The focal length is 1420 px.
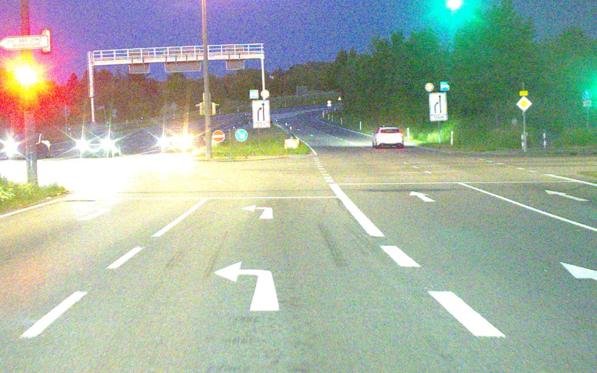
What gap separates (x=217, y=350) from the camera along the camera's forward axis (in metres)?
10.4

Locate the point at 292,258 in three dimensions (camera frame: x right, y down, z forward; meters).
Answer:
(-0.07, 0.91, 18.25)

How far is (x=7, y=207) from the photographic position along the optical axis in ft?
97.7

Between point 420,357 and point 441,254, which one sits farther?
point 441,254

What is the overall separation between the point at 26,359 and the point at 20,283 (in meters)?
5.37

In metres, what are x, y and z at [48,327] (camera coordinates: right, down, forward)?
(-2.04, 1.14, 11.53)

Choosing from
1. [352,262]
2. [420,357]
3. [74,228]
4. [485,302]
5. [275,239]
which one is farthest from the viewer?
[74,228]

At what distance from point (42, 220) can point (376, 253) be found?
10.1 metres

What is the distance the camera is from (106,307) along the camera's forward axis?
42.4ft

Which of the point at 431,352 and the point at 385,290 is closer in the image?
the point at 431,352

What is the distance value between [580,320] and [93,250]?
29.6ft

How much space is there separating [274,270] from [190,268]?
1.07m

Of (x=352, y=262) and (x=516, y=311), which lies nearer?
(x=516, y=311)

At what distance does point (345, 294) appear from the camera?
1416 centimetres

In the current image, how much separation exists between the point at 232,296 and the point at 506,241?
8.26 metres

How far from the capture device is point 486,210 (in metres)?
29.6

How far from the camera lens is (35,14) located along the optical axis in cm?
3783

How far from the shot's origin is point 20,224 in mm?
25906

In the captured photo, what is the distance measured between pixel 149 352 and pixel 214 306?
277 cm

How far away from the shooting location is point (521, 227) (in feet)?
79.2

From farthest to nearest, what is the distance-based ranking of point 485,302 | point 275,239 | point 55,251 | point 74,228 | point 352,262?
point 74,228 → point 275,239 → point 55,251 → point 352,262 → point 485,302

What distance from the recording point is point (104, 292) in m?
14.2

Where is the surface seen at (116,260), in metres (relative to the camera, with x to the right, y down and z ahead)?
(-2.33, 0.93, 18.07)
